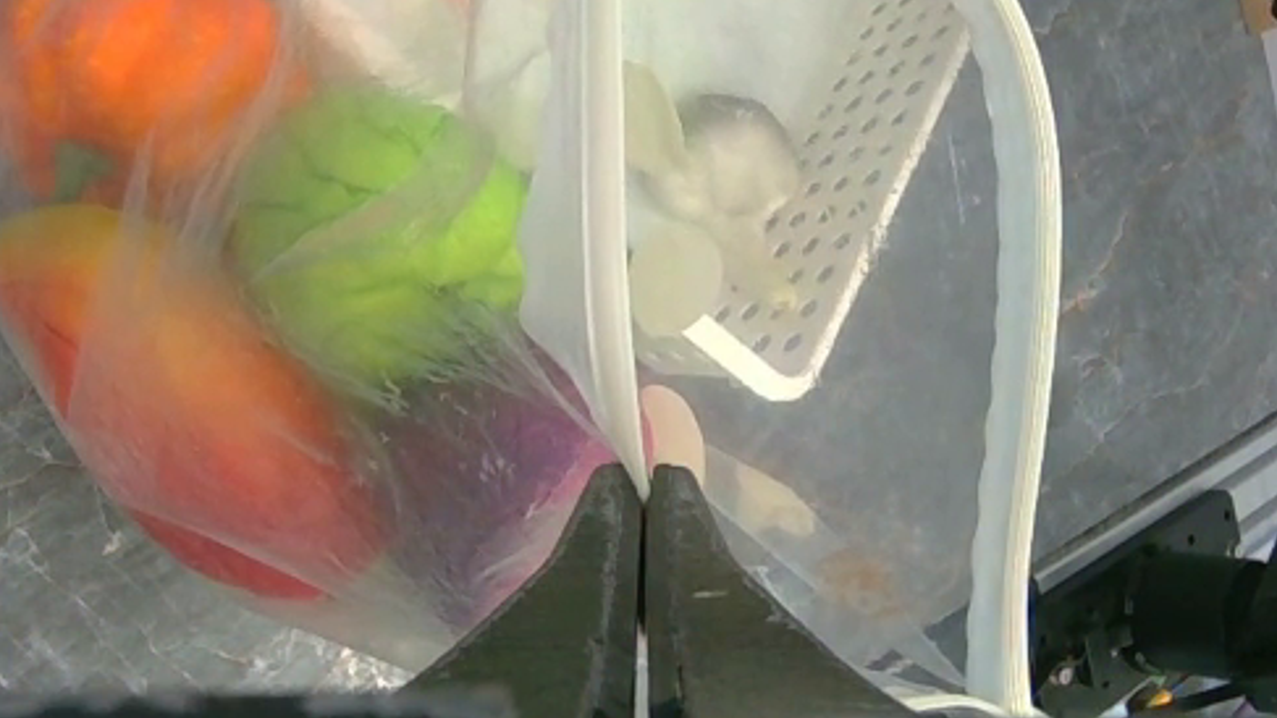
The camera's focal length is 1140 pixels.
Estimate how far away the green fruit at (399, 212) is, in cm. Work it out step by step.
Real span ≈ 6.1 cm
Edges: (281, 332), (475, 137)
Apparent span = √((475 − 281)² + (332 − 137)²) = 275 px
Distance = focal length × real span / apparent span = 1140 × 6.1 / 275 = 25.3 cm
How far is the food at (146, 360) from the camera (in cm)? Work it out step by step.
Real span ≈ 11.2 cm
Edges: (19, 215), (338, 580)
Apparent span = √((338 − 19)² + (580 − 215)²) = 485 px
Distance = focal length × real span / apparent span = 1140 × 11.2 / 485 = 26.3 cm
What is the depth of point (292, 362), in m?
0.251
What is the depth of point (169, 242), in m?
0.252
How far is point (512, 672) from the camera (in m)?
0.081
